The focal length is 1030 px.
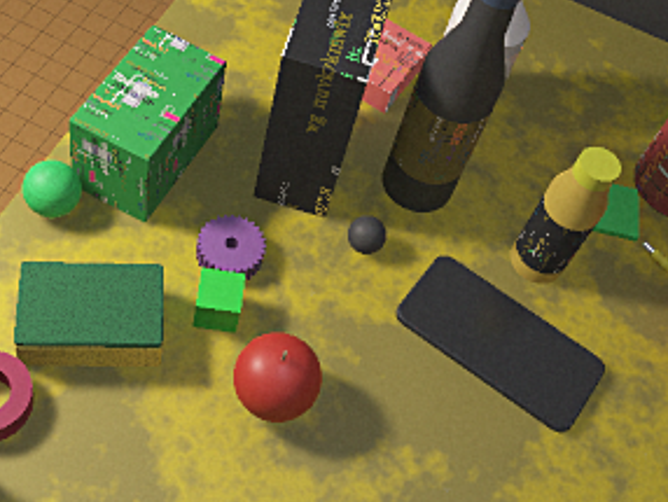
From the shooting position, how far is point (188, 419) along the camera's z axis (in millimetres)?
702

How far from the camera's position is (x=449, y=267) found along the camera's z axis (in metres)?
0.798

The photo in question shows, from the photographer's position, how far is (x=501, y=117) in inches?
35.53

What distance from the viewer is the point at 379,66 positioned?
0.871 meters

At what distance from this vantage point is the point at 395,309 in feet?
2.556

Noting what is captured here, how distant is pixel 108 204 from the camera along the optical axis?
0.781 m

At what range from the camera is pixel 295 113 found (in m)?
0.717

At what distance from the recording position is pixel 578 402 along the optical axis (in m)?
0.756

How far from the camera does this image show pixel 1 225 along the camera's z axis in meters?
0.755
